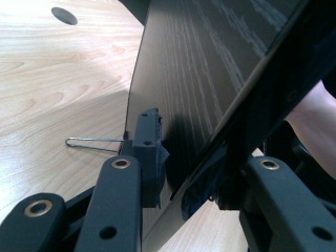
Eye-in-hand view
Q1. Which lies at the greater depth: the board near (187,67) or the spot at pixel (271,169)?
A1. board near (187,67)

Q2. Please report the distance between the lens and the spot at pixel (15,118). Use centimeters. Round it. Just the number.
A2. 25

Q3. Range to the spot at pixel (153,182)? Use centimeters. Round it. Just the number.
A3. 9

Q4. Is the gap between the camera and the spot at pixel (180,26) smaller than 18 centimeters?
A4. Yep

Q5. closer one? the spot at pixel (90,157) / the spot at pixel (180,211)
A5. spot at pixel (180,211)

